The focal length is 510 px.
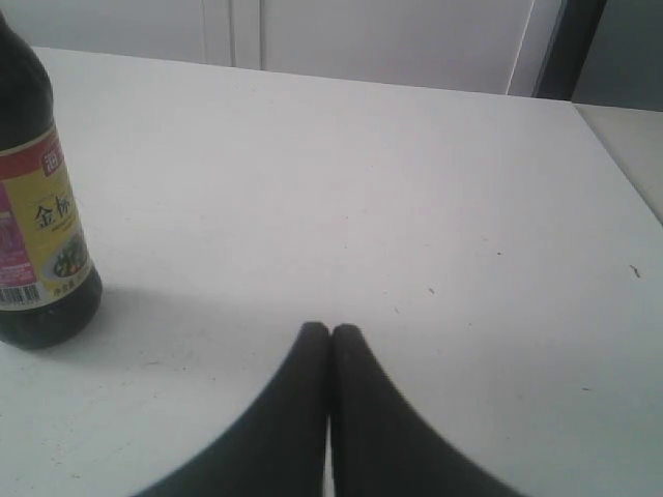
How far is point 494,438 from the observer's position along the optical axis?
0.935 ft

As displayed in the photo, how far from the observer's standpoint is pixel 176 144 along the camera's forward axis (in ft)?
1.712

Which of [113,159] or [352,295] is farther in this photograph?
[113,159]

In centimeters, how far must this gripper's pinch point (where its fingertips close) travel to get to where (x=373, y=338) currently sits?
22.1

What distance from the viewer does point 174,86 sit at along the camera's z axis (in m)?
0.638

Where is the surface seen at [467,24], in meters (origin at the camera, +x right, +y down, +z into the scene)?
(0.239, -0.353, 0.892)

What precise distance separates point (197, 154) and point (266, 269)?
0.185 metres

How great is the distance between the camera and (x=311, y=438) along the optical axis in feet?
0.239

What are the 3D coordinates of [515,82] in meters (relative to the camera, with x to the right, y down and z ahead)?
(0.342, -0.268, 0.950)

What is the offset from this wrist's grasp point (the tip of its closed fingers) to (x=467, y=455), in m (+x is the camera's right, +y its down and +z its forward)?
(0.074, 0.090, 0.156)

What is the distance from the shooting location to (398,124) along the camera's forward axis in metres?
0.598

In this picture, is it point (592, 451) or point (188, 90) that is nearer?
point (592, 451)

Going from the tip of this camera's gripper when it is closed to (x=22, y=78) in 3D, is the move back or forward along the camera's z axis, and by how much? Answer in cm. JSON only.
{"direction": "forward", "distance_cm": 10.8}

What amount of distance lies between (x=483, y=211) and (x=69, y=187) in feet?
1.103

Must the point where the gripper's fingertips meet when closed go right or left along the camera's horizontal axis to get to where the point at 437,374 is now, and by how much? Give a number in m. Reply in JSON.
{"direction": "right", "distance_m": 0.067}

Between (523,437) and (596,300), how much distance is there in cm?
14.5

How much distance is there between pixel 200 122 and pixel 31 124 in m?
0.336

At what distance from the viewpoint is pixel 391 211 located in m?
0.454

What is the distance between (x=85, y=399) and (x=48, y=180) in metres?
0.123

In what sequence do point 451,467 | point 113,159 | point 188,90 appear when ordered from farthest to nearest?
point 188,90 > point 113,159 > point 451,467

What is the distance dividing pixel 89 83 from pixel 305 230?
1.251ft

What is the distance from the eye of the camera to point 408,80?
3.161 ft

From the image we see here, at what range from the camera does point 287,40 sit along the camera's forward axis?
0.945 meters

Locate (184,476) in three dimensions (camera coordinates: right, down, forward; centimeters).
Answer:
(-1.7, 3.0, 6.1)

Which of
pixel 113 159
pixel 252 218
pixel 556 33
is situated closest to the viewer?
pixel 252 218

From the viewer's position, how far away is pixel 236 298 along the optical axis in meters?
0.356

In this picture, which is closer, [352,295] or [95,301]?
[95,301]
